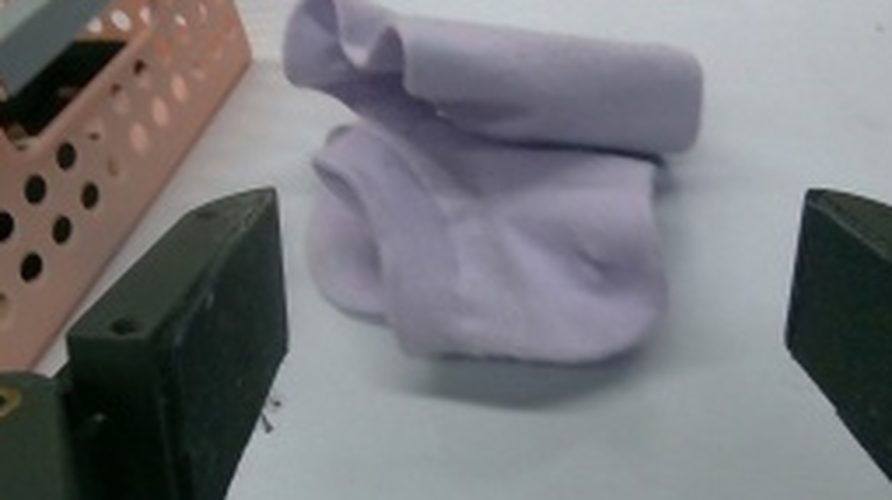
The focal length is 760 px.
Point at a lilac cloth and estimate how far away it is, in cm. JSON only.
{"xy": [480, 225], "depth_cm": 20.8}
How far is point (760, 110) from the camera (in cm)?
23.8
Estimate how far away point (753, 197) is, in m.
0.21
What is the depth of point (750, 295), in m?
0.18
